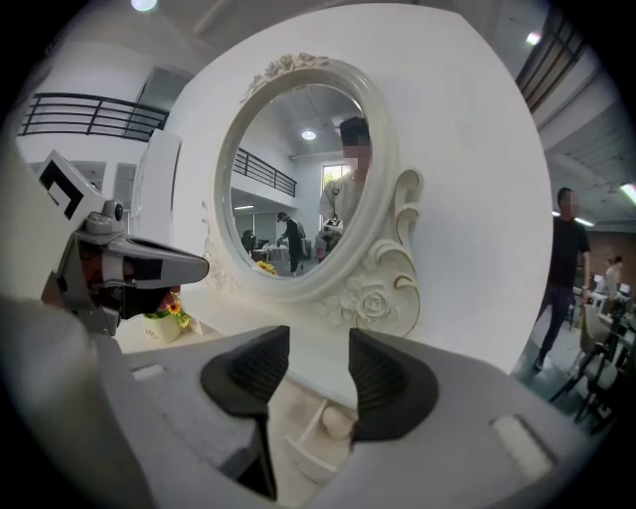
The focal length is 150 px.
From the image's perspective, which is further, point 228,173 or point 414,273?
point 228,173

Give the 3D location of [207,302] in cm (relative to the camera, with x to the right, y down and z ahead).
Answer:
(-35.2, 14.9, 39.2)

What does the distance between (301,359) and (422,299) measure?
0.798ft

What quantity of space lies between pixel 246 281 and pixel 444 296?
1.473 feet

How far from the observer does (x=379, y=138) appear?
0.685 feet

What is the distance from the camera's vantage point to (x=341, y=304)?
11.09 inches

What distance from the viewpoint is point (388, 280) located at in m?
0.244

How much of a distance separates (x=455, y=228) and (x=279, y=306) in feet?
1.335

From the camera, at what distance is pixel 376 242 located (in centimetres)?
24.1

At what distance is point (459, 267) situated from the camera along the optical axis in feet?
0.700

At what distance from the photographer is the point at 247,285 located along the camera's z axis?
37.1 centimetres

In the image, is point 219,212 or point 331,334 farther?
point 219,212

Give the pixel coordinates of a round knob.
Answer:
(336, 423)

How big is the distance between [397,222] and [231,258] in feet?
1.364

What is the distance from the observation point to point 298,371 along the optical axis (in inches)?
7.97

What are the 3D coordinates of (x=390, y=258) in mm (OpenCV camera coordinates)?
(115, 6, 234)

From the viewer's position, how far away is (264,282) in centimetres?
35.5

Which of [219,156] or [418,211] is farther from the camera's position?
[219,156]
